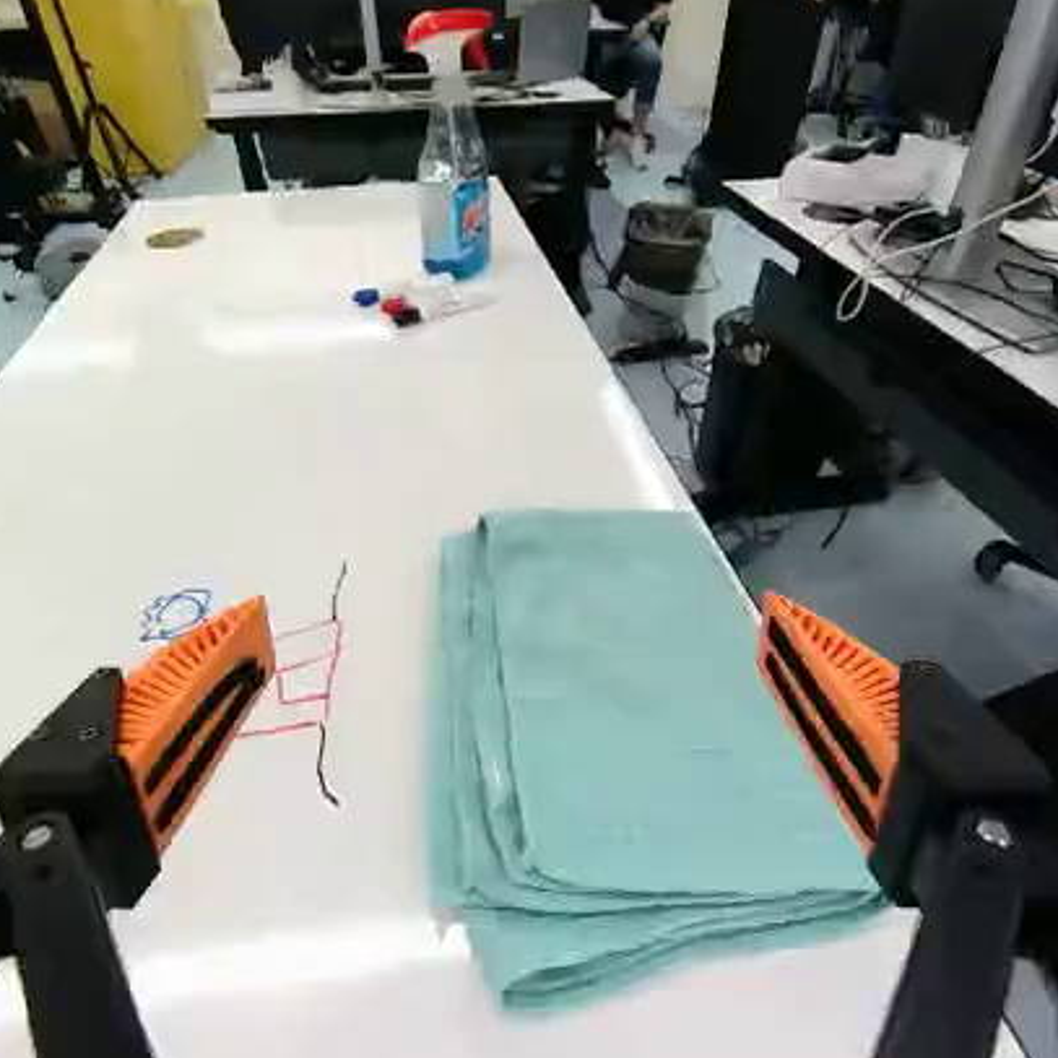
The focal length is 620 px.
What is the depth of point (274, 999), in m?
0.245
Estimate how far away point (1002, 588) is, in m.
1.371
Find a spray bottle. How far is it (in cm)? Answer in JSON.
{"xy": [451, 206], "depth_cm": 70.0}
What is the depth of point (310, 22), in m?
1.543
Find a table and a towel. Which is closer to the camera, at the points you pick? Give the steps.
Table: at (149, 477), depth ≈ 49.3 cm
Towel: at (627, 726), depth ≈ 31.6 cm
Comparison: 31.6 < 49.3
Closer to the camera: towel
